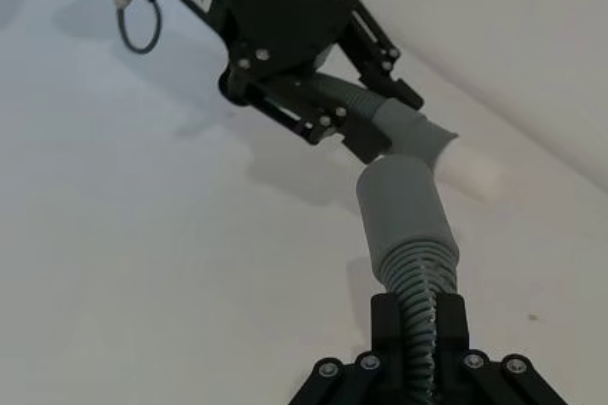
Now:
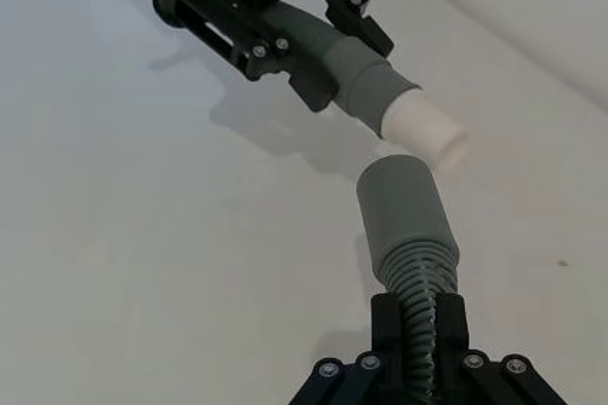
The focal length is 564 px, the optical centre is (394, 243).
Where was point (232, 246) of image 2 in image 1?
[217, 310]
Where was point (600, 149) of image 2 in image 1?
[565, 210]
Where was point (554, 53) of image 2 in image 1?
[522, 116]
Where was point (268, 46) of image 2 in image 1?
moved
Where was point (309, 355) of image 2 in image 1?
out of view
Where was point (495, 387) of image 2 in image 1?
on the gripper
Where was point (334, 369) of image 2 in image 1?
on the gripper
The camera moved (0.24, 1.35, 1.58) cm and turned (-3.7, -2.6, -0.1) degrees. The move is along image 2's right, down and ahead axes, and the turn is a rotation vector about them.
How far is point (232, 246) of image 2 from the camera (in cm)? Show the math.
In image 1: (217, 310)
Lens distortion: small
Corrected for the turn = (217, 310) rotated by (3.7, 2.6, 0.1) degrees = (246, 272)
Disparity in y = 272 - 246 = 26 px
Pixels from centre = 272 - 243 = 29 px
Depth = (focal length * move down - pixels from centre * move ahead) / disparity = (564 * 1.35 - 29 * 1.58) / 26 = (761.4 - 45.82) / 26 = 715.58 / 26 = 27.5 cm
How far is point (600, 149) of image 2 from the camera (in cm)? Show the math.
In image 1: (565, 210)
Lens distortion: small
Corrected for the turn = (565, 210) rotated by (3.7, 2.6, 0.1) degrees = (595, 173)
Disparity in y = 173 - 149 = 24 px
Pixels from centre = 173 - 243 = -70 px
Depth = (focal length * move down - pixels from centre * move ahead) / disparity = (564 * 1.35 - (-70) * 1.58) / 24 = (761.4 - (-110.6)) / 24 = 872 / 24 = 36.3 cm
